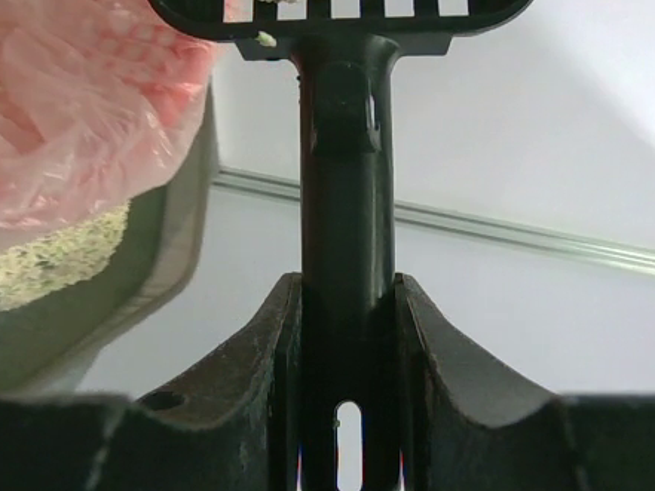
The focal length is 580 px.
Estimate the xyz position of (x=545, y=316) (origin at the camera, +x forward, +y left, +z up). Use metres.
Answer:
(0.778, -0.296, -0.096)

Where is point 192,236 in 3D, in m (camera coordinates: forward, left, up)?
(0.577, 0.132, 0.009)

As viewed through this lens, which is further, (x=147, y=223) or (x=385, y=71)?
(x=147, y=223)

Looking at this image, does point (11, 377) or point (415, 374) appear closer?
point (415, 374)

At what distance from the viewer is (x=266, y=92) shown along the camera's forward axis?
2.750 feet

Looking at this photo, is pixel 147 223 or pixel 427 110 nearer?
pixel 147 223

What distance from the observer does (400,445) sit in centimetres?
12.6

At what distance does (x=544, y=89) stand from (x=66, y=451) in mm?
760

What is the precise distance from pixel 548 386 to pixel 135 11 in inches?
25.14

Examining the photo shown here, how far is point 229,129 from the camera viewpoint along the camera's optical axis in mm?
902

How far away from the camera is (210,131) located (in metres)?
0.87

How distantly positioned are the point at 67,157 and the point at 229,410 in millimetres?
103

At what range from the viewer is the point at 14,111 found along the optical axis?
152 millimetres

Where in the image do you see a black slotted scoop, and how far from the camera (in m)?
(348, 140), 0.130 m

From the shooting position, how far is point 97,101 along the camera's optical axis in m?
0.17

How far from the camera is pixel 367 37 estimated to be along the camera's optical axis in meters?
0.14

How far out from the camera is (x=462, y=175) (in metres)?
0.84

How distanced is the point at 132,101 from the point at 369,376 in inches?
4.73
